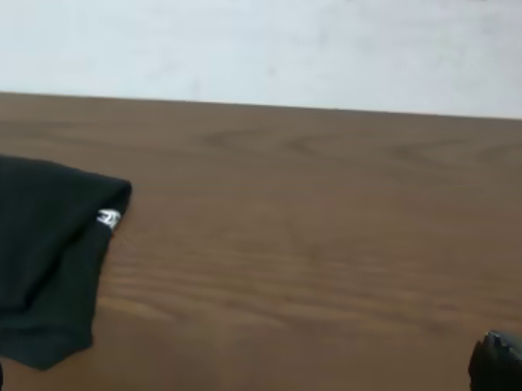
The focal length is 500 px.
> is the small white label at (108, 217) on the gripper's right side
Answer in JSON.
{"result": false}
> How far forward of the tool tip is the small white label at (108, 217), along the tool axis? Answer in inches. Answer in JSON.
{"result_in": 10.5}
